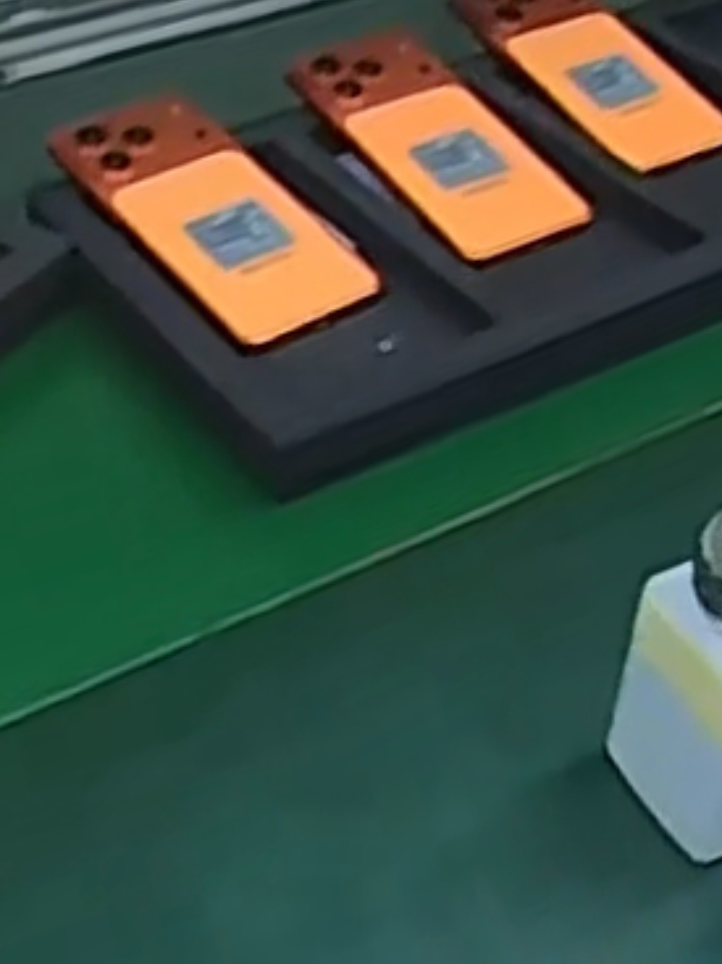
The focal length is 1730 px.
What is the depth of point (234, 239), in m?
0.753
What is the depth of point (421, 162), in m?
0.815
